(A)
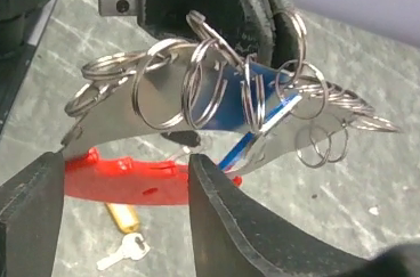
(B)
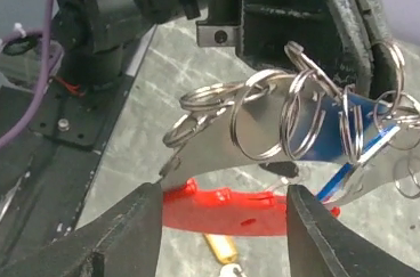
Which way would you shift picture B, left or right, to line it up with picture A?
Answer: left
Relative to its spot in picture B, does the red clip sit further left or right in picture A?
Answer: left
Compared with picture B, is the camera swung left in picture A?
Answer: no
